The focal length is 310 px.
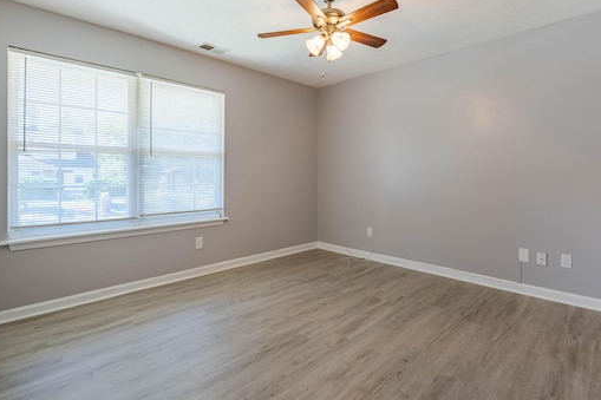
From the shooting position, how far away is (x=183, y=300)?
317cm

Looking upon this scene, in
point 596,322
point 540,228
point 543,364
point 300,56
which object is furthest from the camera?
point 300,56

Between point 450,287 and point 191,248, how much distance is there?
294 centimetres

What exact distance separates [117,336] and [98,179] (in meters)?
1.48

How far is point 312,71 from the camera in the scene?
4.20 m

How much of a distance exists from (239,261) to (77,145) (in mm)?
2172

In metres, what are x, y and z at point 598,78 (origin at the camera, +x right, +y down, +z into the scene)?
(2.60, -1.06, 2.44)

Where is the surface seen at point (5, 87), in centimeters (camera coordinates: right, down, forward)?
(-237, -92, 269)

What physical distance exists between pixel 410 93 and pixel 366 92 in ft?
2.29

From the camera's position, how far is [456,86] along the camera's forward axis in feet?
11.1

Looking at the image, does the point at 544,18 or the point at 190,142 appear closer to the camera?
the point at 544,18

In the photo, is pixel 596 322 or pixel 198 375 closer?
pixel 198 375

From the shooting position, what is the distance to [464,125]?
335 centimetres

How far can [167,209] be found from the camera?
11.9 ft

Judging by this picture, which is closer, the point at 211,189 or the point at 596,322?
the point at 596,322

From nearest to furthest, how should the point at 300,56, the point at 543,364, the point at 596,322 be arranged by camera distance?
the point at 543,364 → the point at 596,322 → the point at 300,56

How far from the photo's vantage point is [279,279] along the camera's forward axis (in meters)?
3.69

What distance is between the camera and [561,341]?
2.17 meters

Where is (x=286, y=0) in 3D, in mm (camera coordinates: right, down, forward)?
(-109, -1634, 2464)

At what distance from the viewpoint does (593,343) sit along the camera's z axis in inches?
83.2

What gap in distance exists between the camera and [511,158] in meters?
3.01

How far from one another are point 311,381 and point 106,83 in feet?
10.5

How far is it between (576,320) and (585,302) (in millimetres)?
355
